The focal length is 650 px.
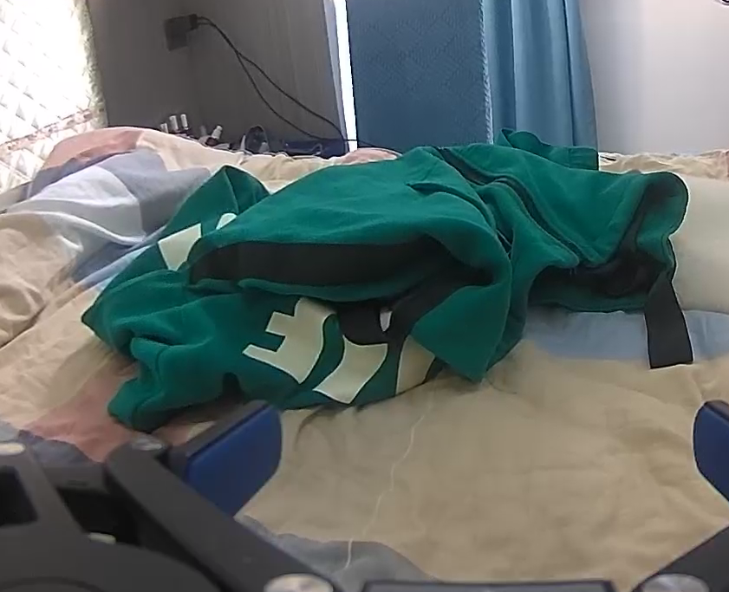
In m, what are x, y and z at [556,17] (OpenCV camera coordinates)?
(0.694, -1.048, 2.160)

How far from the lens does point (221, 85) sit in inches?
69.76

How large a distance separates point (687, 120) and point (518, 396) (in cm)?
232.9

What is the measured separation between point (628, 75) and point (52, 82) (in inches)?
80.83

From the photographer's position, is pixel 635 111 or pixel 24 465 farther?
pixel 635 111

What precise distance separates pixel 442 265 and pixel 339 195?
0.434 ft

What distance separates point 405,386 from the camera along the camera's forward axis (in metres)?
0.446

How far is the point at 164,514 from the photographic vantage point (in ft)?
0.245

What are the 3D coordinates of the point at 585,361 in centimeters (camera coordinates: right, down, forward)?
(15.3, 4.7, 42.7)

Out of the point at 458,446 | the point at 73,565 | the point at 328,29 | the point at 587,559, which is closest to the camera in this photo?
the point at 73,565

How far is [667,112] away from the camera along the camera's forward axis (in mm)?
2276

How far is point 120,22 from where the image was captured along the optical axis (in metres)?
1.495

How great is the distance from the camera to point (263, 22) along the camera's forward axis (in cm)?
164.4

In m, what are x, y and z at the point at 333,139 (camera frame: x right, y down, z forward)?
(-0.094, -0.433, 1.746)

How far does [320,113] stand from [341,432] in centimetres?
142.8

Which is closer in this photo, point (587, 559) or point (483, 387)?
point (587, 559)

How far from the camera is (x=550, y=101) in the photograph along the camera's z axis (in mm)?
2301

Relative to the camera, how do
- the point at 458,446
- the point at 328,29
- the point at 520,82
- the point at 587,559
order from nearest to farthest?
the point at 587,559
the point at 458,446
the point at 328,29
the point at 520,82

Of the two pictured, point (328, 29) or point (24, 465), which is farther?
point (328, 29)

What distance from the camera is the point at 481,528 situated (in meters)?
0.317

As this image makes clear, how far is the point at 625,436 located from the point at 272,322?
10.19 inches

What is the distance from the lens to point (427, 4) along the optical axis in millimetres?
1489

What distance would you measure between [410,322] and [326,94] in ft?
4.540
